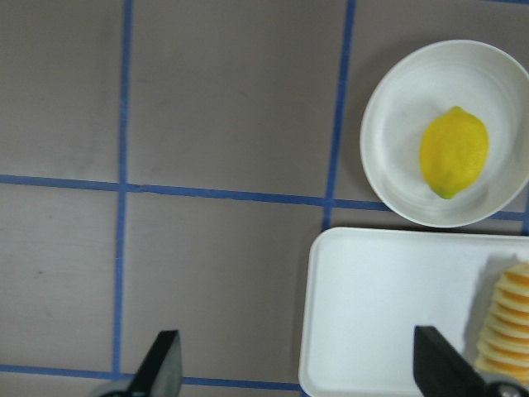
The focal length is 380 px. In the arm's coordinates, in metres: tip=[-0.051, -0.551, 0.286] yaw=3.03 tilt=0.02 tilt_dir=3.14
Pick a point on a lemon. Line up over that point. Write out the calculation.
Lemon: pixel (455, 145)
Going straight down, the gripper lands at: (272, 224)
Offset right in the image ≈ 0.178 m
Offset up in the image ≈ 0.085 m
Image right, in the arm's axes = (cos(yaw), sin(yaw)) = (cos(3.03), sin(3.03)) = (-0.994, 0.111)
Image up, in the arm's axes = (-sin(yaw), cos(yaw)) = (-0.111, -0.994)
Move = offset right * image right + offset up * image up = 0.178 * (-0.994, 0.111) + 0.085 * (-0.111, -0.994) = (-0.186, -0.065) m
Goal = tip + move = (-0.051, -0.551) + (-0.186, -0.065) = (-0.237, -0.616) m
Length of the move = sqrt((-0.186)^2 + (-0.065)^2) = 0.197 m
Already lined up (within 0.02 m)? 0.197 >= 0.02, so no
